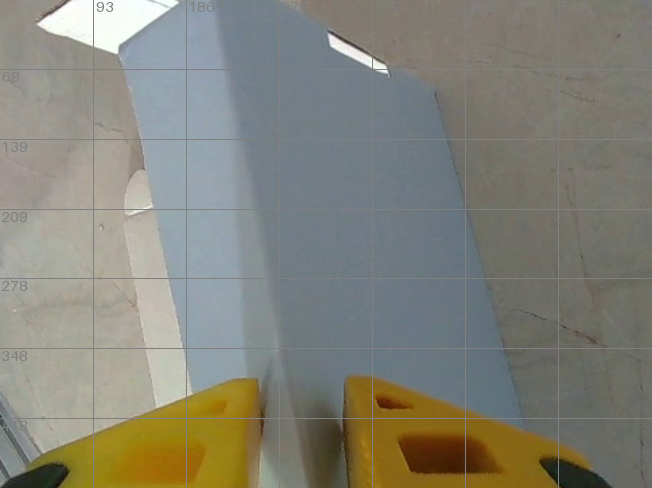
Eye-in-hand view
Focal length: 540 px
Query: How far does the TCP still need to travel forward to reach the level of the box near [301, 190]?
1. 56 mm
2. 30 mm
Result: 2. 30 mm
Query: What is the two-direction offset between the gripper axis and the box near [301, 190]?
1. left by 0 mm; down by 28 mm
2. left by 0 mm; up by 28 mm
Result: 2. left by 0 mm; up by 28 mm
